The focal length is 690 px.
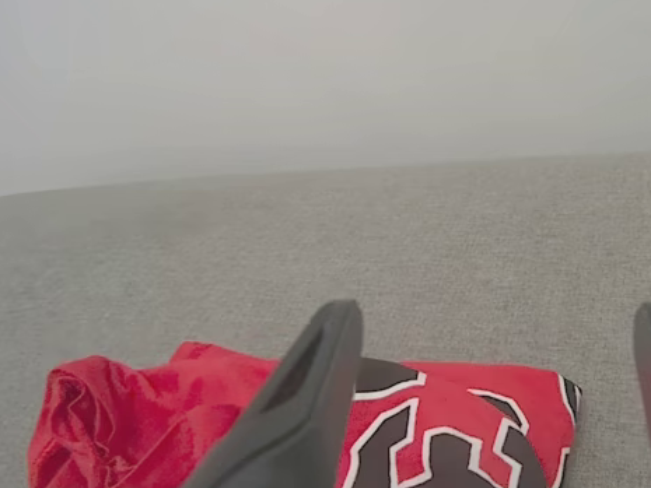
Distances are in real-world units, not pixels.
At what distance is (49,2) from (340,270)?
56.7 cm

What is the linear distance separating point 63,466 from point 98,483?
0.027 metres

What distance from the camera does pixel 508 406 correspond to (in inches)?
9.28

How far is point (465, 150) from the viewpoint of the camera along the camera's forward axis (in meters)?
0.696

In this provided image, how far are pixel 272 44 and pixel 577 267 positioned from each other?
0.475 m

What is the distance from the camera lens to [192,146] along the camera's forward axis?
2.770ft

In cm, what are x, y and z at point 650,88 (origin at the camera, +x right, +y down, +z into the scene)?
(29.1, -14.1, 57.6)

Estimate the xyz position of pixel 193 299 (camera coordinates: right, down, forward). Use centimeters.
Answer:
(-7.1, 3.0, 41.4)

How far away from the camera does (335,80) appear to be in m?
0.709

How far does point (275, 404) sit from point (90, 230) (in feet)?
1.614

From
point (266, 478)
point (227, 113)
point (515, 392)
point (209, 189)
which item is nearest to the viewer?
point (266, 478)

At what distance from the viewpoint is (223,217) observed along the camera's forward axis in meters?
0.496

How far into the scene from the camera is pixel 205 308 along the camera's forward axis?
1.320 feet

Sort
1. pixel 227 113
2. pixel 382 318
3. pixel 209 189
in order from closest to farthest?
pixel 382 318
pixel 209 189
pixel 227 113

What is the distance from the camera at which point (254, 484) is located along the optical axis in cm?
8.0

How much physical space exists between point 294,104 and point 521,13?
267 millimetres

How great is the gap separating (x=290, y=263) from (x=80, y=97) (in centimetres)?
54.9

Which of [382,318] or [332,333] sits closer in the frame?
[332,333]

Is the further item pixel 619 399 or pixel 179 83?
pixel 179 83

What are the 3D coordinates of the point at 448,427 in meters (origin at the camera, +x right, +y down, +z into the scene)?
(0.039, 0.059, 0.221)

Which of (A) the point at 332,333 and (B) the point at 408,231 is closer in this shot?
(A) the point at 332,333

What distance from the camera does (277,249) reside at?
1.410 ft

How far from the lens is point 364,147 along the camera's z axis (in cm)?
74.7
